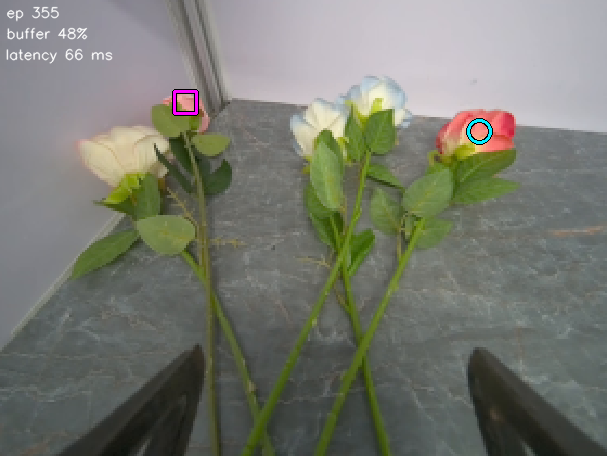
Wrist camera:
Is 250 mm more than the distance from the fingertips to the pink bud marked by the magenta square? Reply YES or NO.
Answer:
NO
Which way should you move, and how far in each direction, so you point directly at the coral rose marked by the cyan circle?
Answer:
right: 155 mm and up: 36 mm
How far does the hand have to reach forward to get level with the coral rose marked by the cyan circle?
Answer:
211 mm
